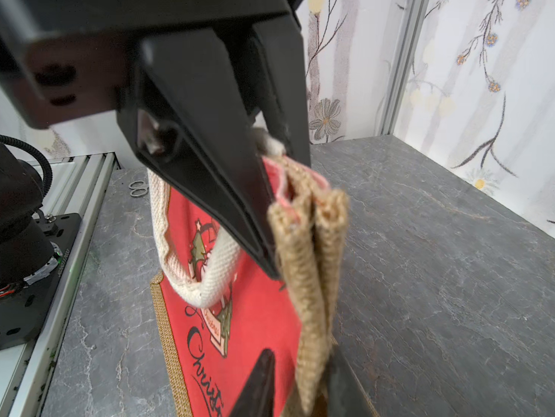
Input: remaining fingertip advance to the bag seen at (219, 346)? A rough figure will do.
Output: 5 centimetres
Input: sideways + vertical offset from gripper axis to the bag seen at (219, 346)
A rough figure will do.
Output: left: 5 centimetres and down: 5 centimetres
